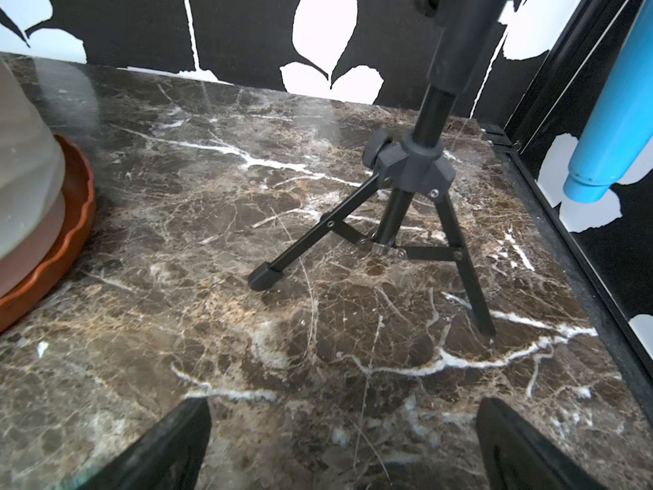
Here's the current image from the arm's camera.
Query: Check if pixel (x=490, y=86) is closer to camera than pixel (x=176, y=190). (Y/N)
Result: N.
Query: What's the range from the camera to pixel (x=625, y=265), in inches? Just the number.
Result: 10.5
Query: Estimate the distance that separates pixel (x=192, y=469) and pixel (x=587, y=163). (Unit: inches) Just the number.
Result: 10.3
Query: Need depth of pixel (x=134, y=322) from the camera. (Unit: inches) Just the number.
Result: 6.7
Query: How far does pixel (x=587, y=163) lie from the point of view of this shot, in inches? Just the number.
Result: 6.9
